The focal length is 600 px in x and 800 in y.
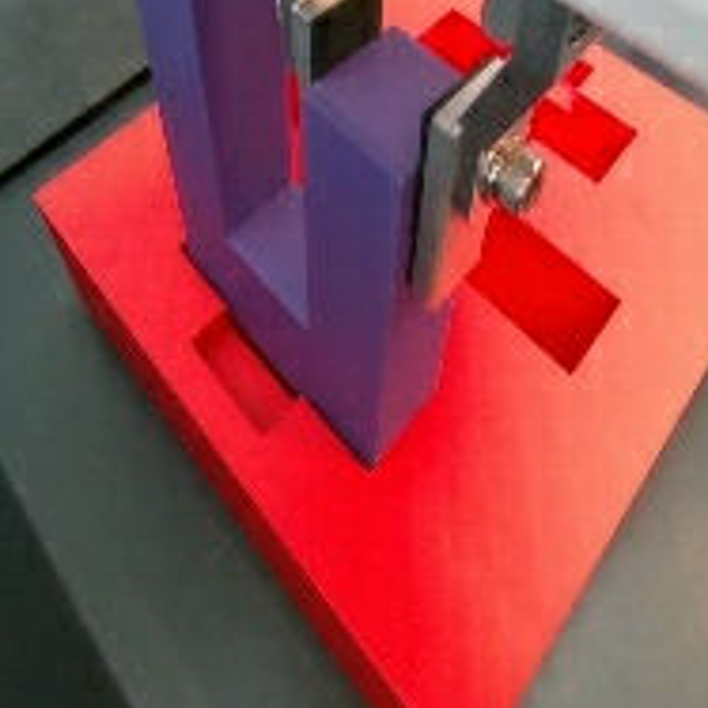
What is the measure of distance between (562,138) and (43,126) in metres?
0.28

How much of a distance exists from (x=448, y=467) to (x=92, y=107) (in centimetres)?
27.8

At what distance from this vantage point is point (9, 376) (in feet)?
0.88

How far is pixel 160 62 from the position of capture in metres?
0.18

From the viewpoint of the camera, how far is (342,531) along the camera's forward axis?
0.18 m

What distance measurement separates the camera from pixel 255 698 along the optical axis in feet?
0.68

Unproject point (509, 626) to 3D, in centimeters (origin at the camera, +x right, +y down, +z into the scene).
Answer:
(4.3, 5.7, 16.7)

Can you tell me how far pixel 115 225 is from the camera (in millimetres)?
235

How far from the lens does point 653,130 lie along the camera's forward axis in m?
0.25

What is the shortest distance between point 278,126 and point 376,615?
4.77 inches

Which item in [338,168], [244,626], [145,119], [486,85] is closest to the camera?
[486,85]

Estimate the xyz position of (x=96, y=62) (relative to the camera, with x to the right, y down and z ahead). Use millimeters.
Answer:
(-152, -129, 343)

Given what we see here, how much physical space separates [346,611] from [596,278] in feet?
0.42

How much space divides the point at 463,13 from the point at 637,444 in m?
0.19

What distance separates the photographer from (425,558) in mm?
175

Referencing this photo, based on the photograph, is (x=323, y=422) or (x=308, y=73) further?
(x=323, y=422)

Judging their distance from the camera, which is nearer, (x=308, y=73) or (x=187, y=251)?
(x=308, y=73)

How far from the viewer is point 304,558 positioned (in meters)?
0.18

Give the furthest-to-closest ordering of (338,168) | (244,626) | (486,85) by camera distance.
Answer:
1. (244,626)
2. (338,168)
3. (486,85)

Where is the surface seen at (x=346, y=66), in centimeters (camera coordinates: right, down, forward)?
(-0.2, -5.1, 13.9)

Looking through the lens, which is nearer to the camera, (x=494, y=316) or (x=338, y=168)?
(x=338, y=168)

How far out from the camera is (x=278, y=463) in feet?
0.62

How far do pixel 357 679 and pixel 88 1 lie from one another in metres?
0.32
